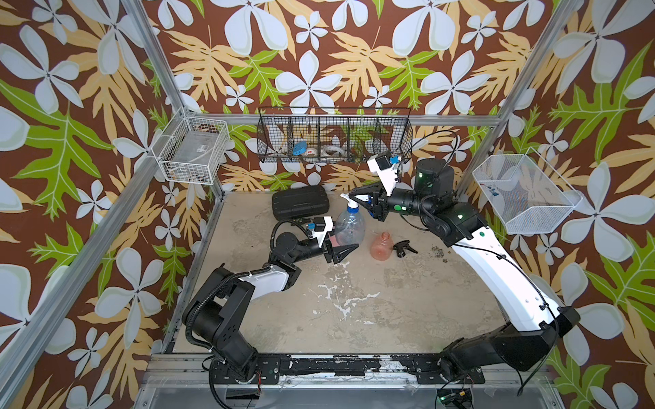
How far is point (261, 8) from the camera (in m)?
0.70
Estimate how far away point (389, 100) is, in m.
0.91
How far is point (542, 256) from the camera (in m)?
0.77
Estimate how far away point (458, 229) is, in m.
0.46
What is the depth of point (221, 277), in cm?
49.6
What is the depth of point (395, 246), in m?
1.03
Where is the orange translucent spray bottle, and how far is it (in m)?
(381, 247), 1.021 m
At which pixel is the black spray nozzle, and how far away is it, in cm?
(401, 246), 102.8 cm
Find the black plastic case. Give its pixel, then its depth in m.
(302, 203), 1.107 m
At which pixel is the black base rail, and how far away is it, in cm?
(265, 371), 74.9 cm
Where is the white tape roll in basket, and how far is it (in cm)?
(330, 150), 99.6 cm
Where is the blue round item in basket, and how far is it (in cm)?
(299, 148), 95.9 cm
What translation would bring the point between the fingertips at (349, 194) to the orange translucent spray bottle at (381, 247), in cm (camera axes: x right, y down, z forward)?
16.6, 17.9, 39.4
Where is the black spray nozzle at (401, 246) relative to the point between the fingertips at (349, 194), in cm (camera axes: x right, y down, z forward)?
24.9, 17.8, 40.1
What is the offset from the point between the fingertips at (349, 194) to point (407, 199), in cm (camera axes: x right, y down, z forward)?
11.8, 1.8, -8.3
